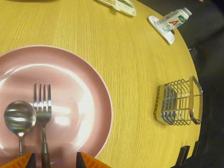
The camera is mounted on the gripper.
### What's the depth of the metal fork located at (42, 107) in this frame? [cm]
16.1 cm.

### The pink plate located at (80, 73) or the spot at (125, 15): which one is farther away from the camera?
The spot at (125, 15).

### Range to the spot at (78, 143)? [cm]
17.5 cm.

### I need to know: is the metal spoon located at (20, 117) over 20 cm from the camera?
No.

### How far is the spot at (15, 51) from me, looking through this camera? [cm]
14.4 cm.

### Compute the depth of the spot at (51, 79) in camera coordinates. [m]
0.181 m.

